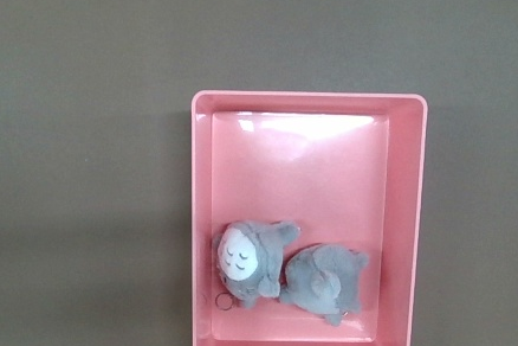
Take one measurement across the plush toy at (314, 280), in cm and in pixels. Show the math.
True size ≈ 8.6 cm
Edges: (285, 274), (357, 289)
Apparent size = √((357 − 285)² + (289 − 274)²) = 74 px
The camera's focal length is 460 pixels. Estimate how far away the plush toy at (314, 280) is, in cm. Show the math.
Distance from the camera = focal length × true size / apparent size = 460 × 8.6 / 74 = 53.5 cm
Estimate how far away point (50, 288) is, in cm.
60.0
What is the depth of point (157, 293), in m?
0.601
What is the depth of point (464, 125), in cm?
56.4
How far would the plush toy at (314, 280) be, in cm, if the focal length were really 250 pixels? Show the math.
Distance from the camera = focal length × true size / apparent size = 250 × 8.6 / 74 = 29.1 cm
